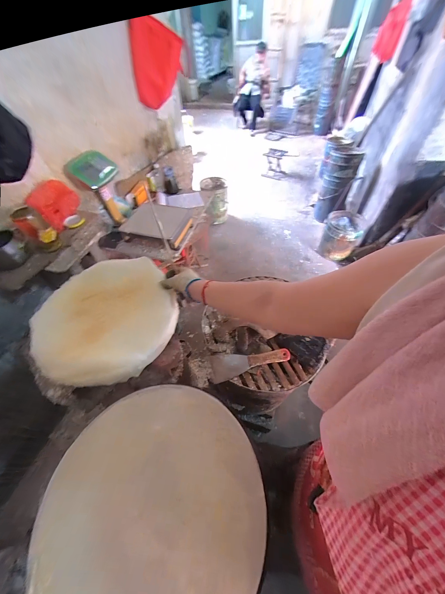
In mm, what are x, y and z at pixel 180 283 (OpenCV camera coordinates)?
(-110, -36, 552)

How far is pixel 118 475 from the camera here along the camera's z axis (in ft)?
1.230

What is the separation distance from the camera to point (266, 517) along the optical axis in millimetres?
357

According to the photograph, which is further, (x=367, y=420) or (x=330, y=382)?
(x=330, y=382)

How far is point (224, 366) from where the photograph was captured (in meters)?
0.596

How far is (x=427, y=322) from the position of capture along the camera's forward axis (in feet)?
0.509

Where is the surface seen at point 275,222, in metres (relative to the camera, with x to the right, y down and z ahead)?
(0.643, -0.892, 2.568)

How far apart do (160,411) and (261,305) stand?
310 millimetres

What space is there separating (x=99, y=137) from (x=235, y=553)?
187.4 cm

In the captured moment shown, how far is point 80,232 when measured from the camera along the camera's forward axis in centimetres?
100.0

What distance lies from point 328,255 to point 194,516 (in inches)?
83.59

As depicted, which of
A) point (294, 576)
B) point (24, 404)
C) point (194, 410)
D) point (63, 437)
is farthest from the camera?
point (63, 437)

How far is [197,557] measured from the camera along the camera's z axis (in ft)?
1.060

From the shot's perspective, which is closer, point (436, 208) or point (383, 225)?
point (436, 208)

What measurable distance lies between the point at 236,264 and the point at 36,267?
4.686ft

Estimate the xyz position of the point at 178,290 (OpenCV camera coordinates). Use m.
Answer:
(-0.117, -0.018, 0.576)

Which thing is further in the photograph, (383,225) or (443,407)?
(383,225)

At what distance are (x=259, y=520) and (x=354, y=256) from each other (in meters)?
2.151

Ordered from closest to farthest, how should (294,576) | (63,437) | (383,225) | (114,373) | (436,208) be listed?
(114,373), (294,576), (63,437), (436,208), (383,225)

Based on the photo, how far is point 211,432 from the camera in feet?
1.397

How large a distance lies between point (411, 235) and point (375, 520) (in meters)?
2.206

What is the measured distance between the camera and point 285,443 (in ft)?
3.783

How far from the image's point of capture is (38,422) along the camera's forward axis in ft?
3.880
